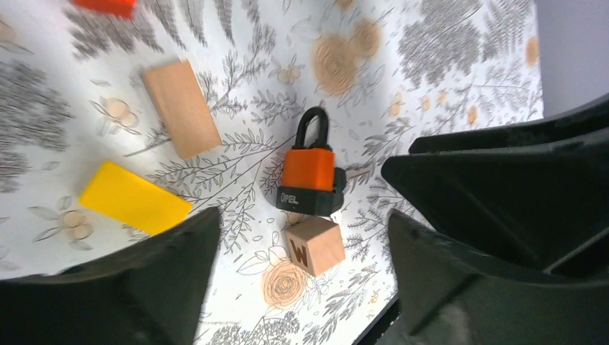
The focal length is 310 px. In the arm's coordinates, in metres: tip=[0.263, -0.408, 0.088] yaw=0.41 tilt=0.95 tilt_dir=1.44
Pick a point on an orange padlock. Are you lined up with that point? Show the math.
Orange padlock: pixel (314, 181)
Going straight down, the gripper lands at: (239, 194)
Error right in the image ≈ 0.031 m
Error up in the image ≈ 0.011 m
Image right, in the arm's axes = (cos(yaw), sin(yaw)) = (cos(0.41), sin(0.41)) = (0.917, 0.399)
Image up, in the arm's axes = (-sin(yaw), cos(yaw)) = (-0.399, 0.917)
Move = error right × image right + error up × image up = 0.031 × (0.917, 0.399) + 0.011 × (-0.399, 0.917) = (0.024, 0.022) m
Target = tip + move = (0.263, -0.408) + (0.024, 0.022) = (0.287, -0.386) m
Distance to move = √(0.024² + 0.022²) = 0.033 m
Lined up (within 0.02 m)? 0.033 ≥ 0.02, so no
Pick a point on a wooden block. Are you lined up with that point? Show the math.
Wooden block: pixel (170, 80)
Going straight down, the gripper lands at: (239, 194)
Error right in the image ≈ -0.044 m
Error up in the image ≈ 0.067 m
Image right, in the arm's axes = (cos(yaw), sin(yaw)) = (cos(0.41), sin(0.41)) = (0.917, 0.399)
Image up, in the arm's axes = (-sin(yaw), cos(yaw)) = (-0.399, 0.917)
Move = error right × image right + error up × image up = -0.044 × (0.917, 0.399) + 0.067 × (-0.399, 0.917) = (-0.067, 0.044) m
Target = tip + move = (0.263, -0.408) + (-0.067, 0.044) = (0.196, -0.364) m
Distance to move = √((-0.067)² + 0.044²) = 0.080 m
Lined up (within 0.02 m)? 0.080 ≥ 0.02, so no
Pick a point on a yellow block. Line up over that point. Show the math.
Yellow block: pixel (119, 194)
Going straight down, the gripper lands at: (239, 194)
Error right in the image ≈ -0.070 m
Error up in the image ≈ 0.009 m
Image right, in the arm's axes = (cos(yaw), sin(yaw)) = (cos(0.41), sin(0.41)) = (0.917, 0.399)
Image up, in the arm's axes = (-sin(yaw), cos(yaw)) = (-0.399, 0.917)
Move = error right × image right + error up × image up = -0.070 × (0.917, 0.399) + 0.009 × (-0.399, 0.917) = (-0.068, -0.020) m
Target = tip + move = (0.263, -0.408) + (-0.068, -0.020) = (0.195, -0.428) m
Distance to move = √((-0.068)² + (-0.020)²) = 0.071 m
Lined up already (within 0.02 m)? 0.071 ≥ 0.02, so no
